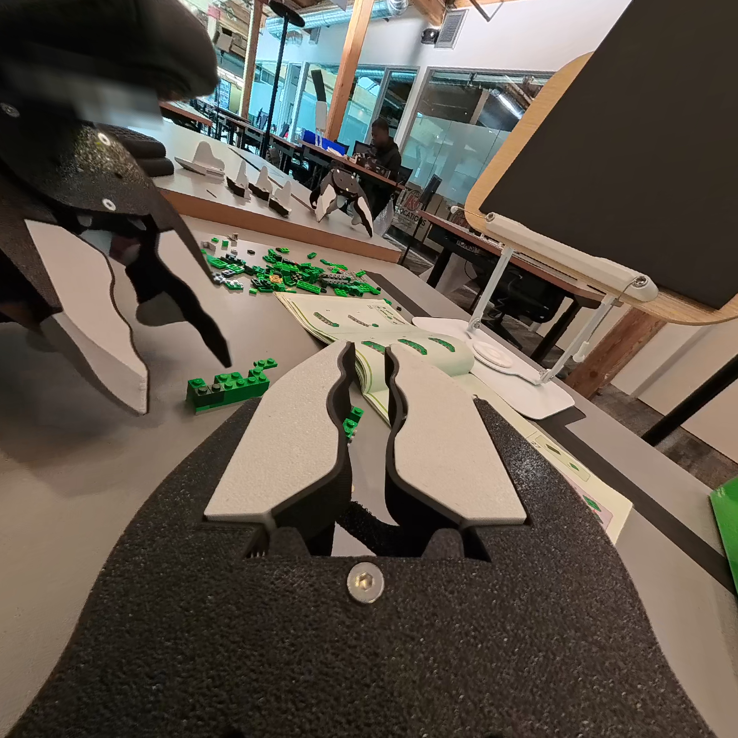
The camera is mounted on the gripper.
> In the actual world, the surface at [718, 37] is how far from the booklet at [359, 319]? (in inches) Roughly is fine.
The distance is about 18 inches.
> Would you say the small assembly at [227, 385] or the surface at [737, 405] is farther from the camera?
That's the surface at [737, 405].
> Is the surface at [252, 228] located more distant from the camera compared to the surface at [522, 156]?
Yes.
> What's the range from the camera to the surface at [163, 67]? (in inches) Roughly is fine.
5 inches from the camera.
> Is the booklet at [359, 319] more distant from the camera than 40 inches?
No.
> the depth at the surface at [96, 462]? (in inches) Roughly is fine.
6 inches.
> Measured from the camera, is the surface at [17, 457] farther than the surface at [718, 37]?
No.
